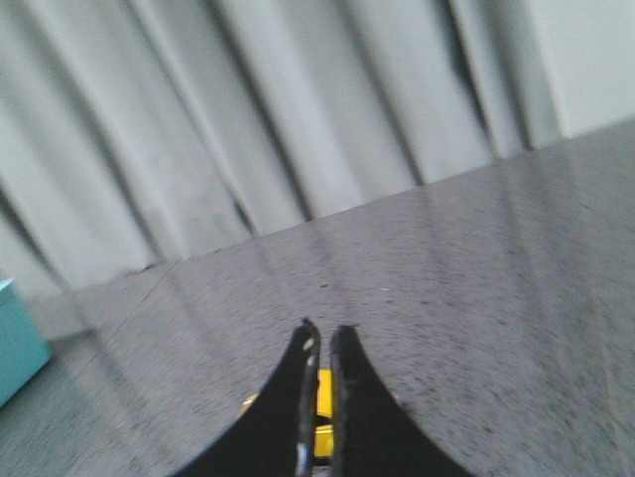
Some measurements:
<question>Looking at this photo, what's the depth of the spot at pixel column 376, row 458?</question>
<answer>Depth: 6.6 cm.</answer>
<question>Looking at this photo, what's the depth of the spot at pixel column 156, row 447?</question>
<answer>Depth: 35.6 cm.</answer>
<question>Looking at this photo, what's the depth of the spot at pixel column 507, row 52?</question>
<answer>Depth: 58.9 cm.</answer>
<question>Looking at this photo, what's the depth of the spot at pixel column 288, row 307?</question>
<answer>Depth: 47.9 cm.</answer>
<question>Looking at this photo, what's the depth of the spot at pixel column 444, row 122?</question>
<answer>Depth: 62.3 cm.</answer>
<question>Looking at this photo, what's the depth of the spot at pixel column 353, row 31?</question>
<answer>Depth: 60.3 cm.</answer>
